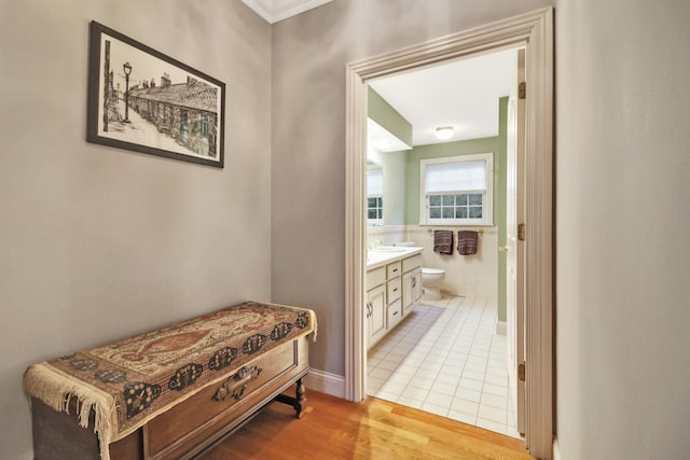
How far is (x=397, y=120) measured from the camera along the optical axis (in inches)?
148

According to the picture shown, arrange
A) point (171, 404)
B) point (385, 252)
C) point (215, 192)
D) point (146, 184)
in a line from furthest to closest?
point (385, 252)
point (215, 192)
point (146, 184)
point (171, 404)

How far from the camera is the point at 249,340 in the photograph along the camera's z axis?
1.43m

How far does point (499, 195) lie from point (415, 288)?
146cm

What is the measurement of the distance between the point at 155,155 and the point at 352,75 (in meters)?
1.21

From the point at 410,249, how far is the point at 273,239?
2.04m

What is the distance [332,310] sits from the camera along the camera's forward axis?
6.62ft

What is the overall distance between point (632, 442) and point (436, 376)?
6.11 ft

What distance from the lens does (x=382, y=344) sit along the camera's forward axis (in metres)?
2.95

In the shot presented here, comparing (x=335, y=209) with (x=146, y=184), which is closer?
(x=146, y=184)

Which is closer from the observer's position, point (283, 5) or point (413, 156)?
point (283, 5)

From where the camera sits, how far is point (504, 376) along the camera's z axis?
2.30 meters

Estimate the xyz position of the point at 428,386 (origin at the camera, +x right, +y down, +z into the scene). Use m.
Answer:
(0.59, 1.11, 2.16)

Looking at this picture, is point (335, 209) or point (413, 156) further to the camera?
point (413, 156)

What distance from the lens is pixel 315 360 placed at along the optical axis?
82.2 inches

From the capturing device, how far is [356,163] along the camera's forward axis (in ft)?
6.26

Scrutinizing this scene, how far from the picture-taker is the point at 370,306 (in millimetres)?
2541

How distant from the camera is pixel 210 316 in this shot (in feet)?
5.69

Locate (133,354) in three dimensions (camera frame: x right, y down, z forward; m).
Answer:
(-0.85, 0.50, 1.22)

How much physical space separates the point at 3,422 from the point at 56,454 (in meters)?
0.23

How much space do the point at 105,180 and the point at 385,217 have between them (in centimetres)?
360

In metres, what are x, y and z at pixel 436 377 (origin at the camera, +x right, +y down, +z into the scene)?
(0.68, 1.11, 2.29)

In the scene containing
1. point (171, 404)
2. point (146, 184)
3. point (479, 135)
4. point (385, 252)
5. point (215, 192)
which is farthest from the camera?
point (479, 135)
